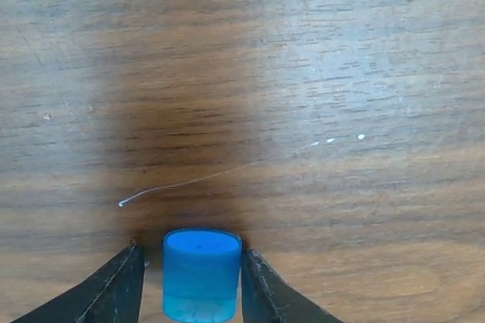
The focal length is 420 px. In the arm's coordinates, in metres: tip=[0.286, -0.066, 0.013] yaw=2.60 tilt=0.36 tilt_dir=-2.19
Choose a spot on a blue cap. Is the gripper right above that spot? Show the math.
Blue cap: pixel (201, 256)
Spot straight below the gripper: (191, 256)
Offset right in the picture ≈ 0.004 m
Offset up in the picture ≈ 0.007 m
Picture right, in the arm's axes = (cos(yaw), sin(yaw)) = (cos(2.60), sin(2.60)) = (-0.857, 0.516)
Picture up, in the arm's axes = (-sin(yaw), cos(yaw)) = (-0.516, -0.857)
Move = offset right × picture right + offset up × picture up = 0.004 × (-0.857, 0.516) + 0.007 × (-0.516, -0.857) = (-0.007, -0.004) m
Target = tip + move = (0.286, -0.066) + (-0.007, -0.004) = (0.279, -0.070) m
Length of the move = √((-0.007)² + (-0.004)²) = 0.008 m
Lined up (within 0.02 m)? 0.008 < 0.02, so yes
